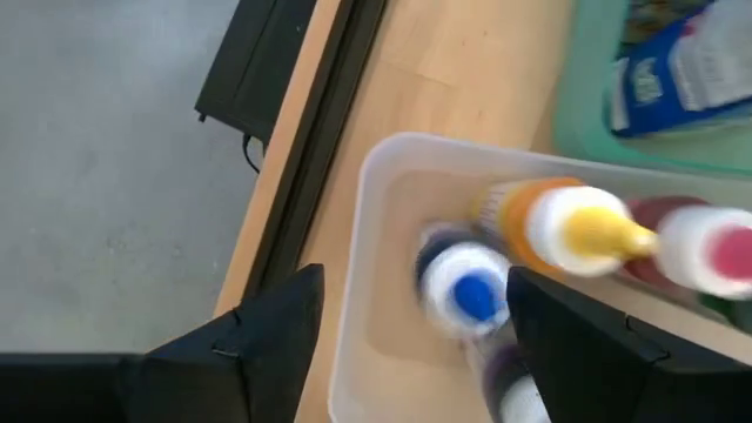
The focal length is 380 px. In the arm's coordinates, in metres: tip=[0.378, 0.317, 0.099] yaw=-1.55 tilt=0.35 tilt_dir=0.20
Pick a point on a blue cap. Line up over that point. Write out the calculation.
Blue cap: at (478, 301)
Where the gripper would land: (413, 273)
Offset right in the image ≈ 0.018 m
Offset up in the image ≈ -0.006 m
Image right, in the arm's axes = (cos(yaw), sin(yaw)) = (cos(-1.55), sin(-1.55)) = (0.021, -1.000)
Image up, in the arm's axes = (-sin(yaw), cos(yaw)) = (1.000, 0.021)
Move = offset right × image right + offset up × image up = 0.018 × (0.021, -1.000) + (-0.006) × (1.000, 0.021) = (-0.006, -0.018) m
Goal = tip + move = (0.378, 0.317) + (-0.006, -0.018) = (0.372, 0.299) m
Length of the move = √((-0.006)² + (-0.018)²) = 0.019 m
Already lined up (within 0.02 m)? 0.019 < 0.02, so yes
